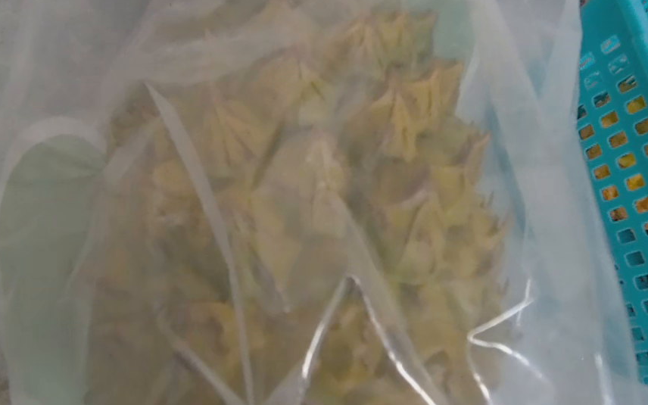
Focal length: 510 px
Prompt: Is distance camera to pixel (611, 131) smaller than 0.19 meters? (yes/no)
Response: No.

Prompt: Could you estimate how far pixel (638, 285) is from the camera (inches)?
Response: Roughly 10.6 inches.

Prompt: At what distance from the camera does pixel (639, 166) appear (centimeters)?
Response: Roughly 25.9 centimeters.

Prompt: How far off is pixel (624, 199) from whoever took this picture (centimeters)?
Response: Roughly 26.8 centimeters.

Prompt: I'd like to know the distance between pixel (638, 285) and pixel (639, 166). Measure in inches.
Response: Roughly 2.1 inches.

